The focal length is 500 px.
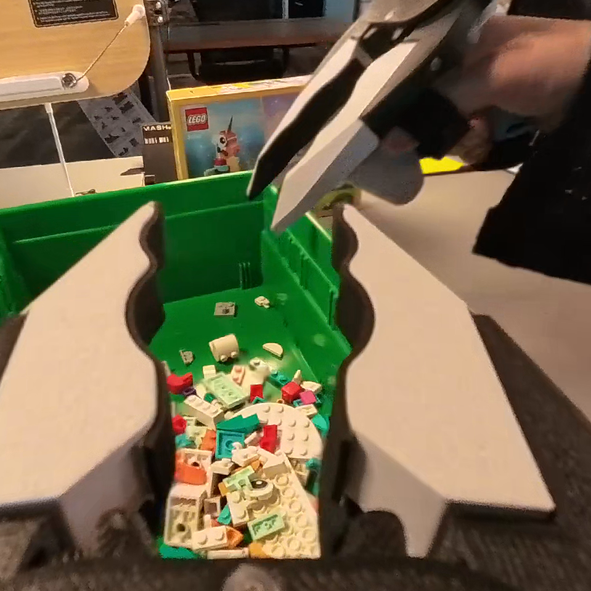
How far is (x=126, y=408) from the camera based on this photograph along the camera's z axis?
0.074 meters

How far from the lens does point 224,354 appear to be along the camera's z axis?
347mm

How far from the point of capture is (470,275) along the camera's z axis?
452 millimetres

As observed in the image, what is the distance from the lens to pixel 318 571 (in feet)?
0.180

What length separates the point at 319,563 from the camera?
0.183ft

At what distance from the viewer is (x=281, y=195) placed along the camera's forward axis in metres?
0.233

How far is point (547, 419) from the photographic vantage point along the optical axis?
0.079 meters

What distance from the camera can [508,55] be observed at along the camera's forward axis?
9.03 inches
